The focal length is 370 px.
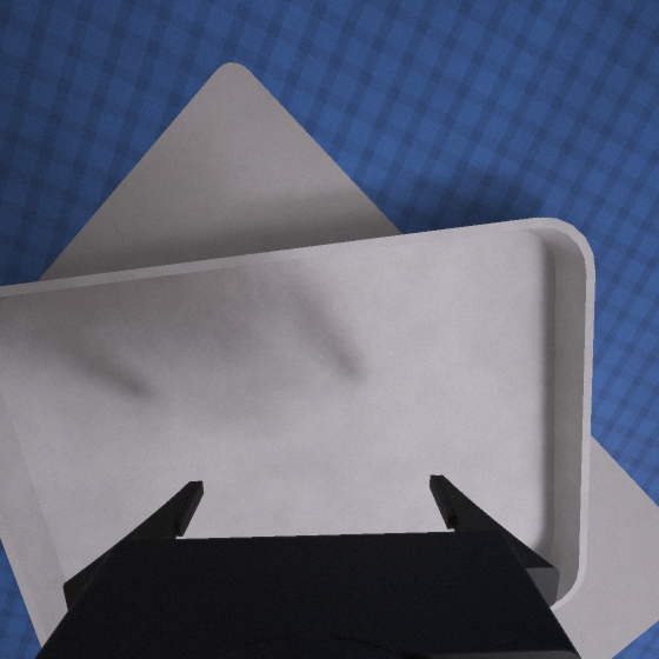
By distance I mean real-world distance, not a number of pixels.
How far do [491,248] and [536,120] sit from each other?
6.3 centimetres

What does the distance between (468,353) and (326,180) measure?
11.3 cm

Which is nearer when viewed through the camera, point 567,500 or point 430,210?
point 430,210

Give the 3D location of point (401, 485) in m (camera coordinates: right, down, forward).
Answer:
(0.041, 0.088, 0.208)

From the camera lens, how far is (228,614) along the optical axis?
2.96 inches

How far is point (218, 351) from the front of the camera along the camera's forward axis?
18.4 cm

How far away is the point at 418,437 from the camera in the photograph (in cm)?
20.2

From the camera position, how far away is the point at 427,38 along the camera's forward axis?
0.165m

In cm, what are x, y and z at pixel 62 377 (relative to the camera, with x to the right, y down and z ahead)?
(-13.1, 2.3, 18.1)

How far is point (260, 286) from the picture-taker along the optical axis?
17.9cm

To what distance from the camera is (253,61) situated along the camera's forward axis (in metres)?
0.162

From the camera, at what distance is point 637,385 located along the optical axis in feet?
0.687

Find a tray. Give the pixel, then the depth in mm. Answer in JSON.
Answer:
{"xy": [301, 397], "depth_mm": 192}

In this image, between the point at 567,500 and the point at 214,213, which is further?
the point at 567,500

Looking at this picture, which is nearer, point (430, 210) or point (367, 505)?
point (430, 210)

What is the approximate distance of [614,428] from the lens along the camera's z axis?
8.43 inches

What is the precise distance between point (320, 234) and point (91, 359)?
5.02 inches

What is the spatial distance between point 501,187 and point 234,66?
0.444 feet
